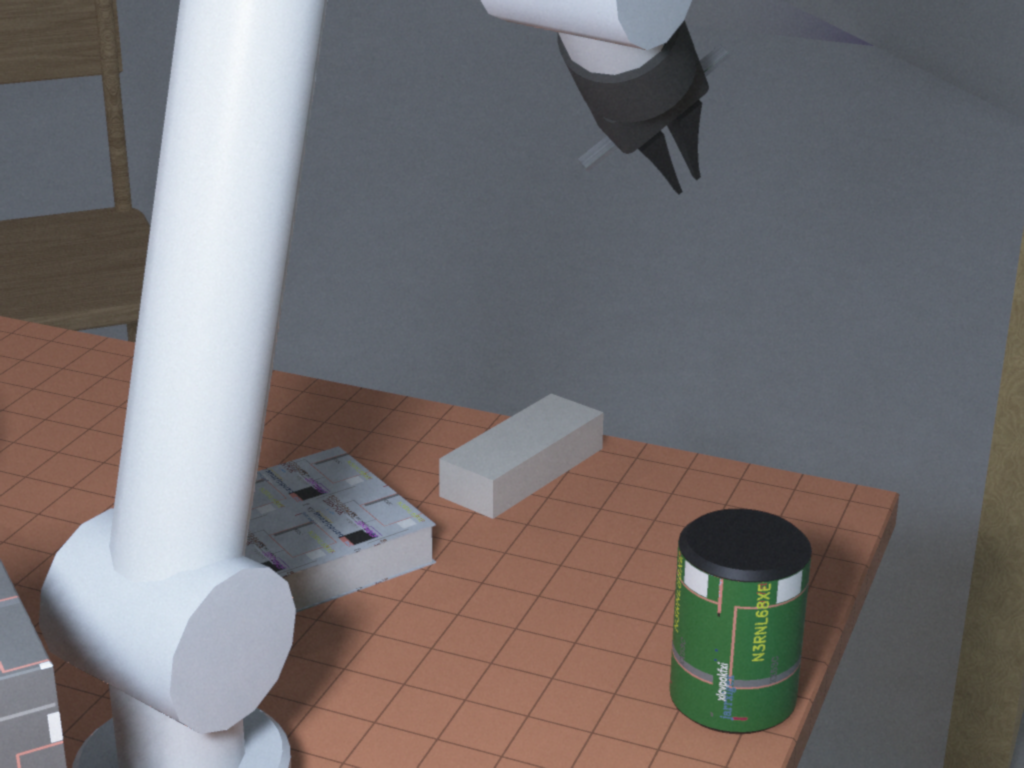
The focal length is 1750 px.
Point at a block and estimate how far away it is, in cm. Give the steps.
Location: (520, 455)
Edge pixels: (503, 422), (541, 487)
Size in the image = √((541 − 503)² + (487 − 422)²) = 75 px
Physical size ≈ 5.7 cm
Distance from the camera = focal length × physical size ÷ size in the image = 1750 × 5.7 ÷ 75 = 133.0 cm
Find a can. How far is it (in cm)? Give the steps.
Location: (739, 620)
Edge pixels: (730, 733), (747, 509)
Size in the image = √((747 − 730)² + (733 − 509)²) = 225 px
Physical size ≈ 12.7 cm
Distance from the camera = focal length × physical size ÷ size in the image = 1750 × 12.7 ÷ 225 = 98.8 cm
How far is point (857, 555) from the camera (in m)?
1.166
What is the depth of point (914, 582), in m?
2.756
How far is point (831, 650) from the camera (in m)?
1.070
